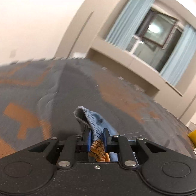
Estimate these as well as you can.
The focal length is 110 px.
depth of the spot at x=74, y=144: 0.08 meters.
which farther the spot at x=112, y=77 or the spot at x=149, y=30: The spot at x=149, y=30.
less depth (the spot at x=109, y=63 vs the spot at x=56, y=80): The spot at x=56, y=80.
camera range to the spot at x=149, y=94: 1.95 meters.
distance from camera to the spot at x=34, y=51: 1.35 meters.
